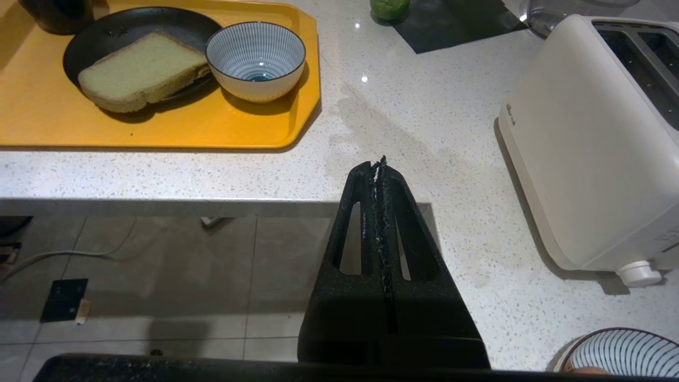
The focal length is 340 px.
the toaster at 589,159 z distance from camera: 29.8 cm
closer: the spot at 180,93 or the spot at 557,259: the spot at 557,259
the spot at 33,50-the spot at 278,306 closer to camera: the spot at 33,50
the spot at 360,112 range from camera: 45.4 cm
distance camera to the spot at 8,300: 103.9 cm
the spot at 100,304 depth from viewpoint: 106.0 cm
